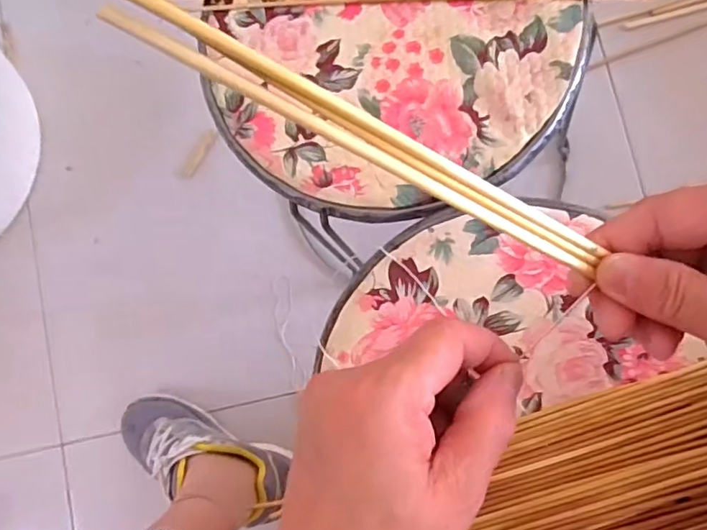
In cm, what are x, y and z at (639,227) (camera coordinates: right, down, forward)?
(10.2, -1.3, 19.3)

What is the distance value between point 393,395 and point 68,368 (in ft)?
2.404

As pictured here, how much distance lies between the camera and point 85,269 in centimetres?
83.0

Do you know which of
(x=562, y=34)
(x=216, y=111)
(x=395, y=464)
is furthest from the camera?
(x=216, y=111)

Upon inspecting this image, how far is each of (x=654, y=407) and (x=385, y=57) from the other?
0.306 metres

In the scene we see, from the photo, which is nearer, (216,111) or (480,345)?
(480,345)

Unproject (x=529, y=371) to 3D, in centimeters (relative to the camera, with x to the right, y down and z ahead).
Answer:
(11.7, 7.1, 35.7)

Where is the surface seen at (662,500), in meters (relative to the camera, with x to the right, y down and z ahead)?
(0.197, 0.151, 0.329)

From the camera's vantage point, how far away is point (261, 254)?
2.486 feet

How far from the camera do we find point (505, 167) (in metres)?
0.399

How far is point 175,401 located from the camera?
0.727 metres

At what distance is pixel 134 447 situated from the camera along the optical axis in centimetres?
69.9

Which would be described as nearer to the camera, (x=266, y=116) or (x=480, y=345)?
(x=480, y=345)

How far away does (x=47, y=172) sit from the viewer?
33.20 inches

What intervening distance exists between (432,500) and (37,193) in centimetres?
83.3

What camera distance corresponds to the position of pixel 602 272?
0.193 m

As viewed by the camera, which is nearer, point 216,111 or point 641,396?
point 641,396

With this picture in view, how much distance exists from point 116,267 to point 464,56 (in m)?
0.603

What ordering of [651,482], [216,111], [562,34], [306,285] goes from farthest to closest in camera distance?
1. [306,285]
2. [216,111]
3. [562,34]
4. [651,482]

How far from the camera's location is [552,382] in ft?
1.156

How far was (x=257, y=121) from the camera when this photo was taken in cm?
43.7

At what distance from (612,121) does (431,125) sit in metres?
0.375

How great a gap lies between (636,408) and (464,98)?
0.241 metres
